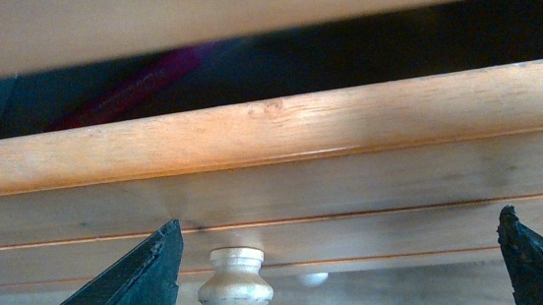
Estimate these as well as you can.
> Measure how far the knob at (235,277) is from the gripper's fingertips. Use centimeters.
about 3.3 centimeters
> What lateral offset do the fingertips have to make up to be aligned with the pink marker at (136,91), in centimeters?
10.3 centimeters to the left
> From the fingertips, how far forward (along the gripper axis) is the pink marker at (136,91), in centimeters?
about 12.9 centimeters
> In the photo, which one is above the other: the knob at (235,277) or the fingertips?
the fingertips
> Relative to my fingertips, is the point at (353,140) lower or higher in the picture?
higher
